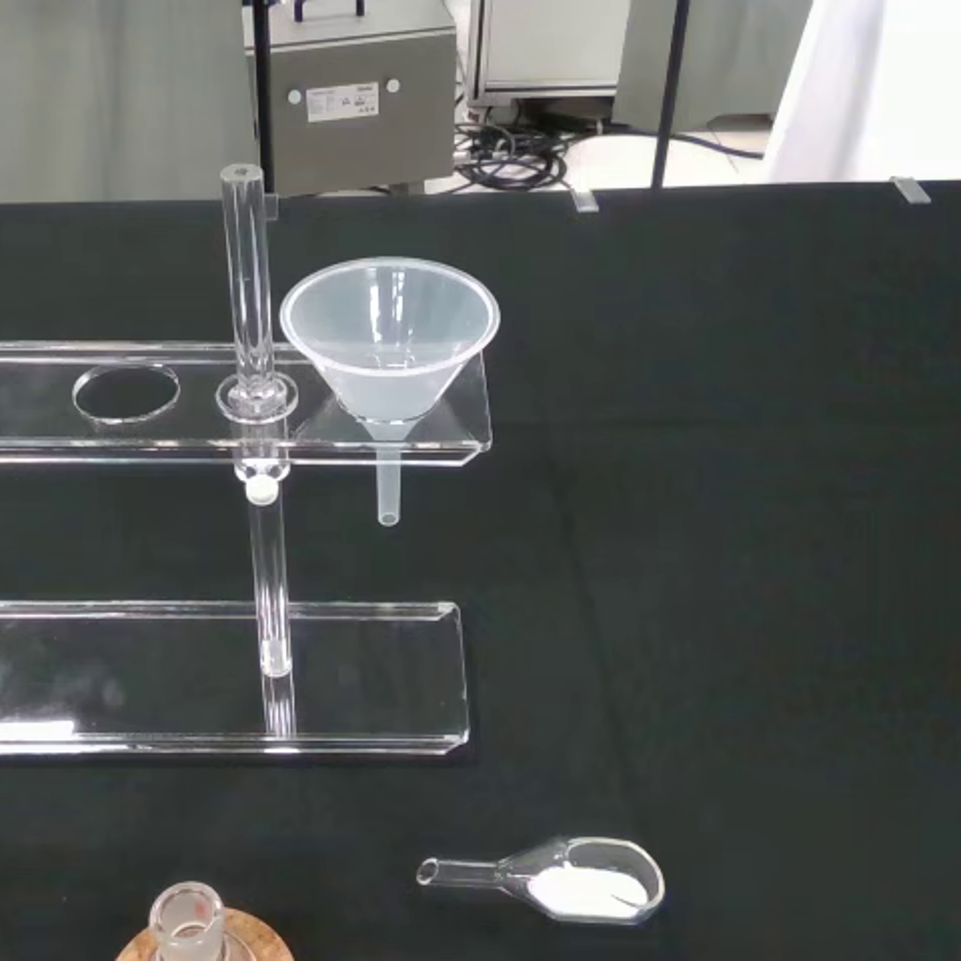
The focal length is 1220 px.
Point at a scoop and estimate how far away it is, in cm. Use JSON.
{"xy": [581, 879], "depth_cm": 54.2}
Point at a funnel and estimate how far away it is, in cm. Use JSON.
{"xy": [389, 329], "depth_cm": 53.2}
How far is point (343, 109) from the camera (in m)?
1.901
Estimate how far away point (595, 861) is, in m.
0.547
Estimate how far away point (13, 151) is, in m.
1.763
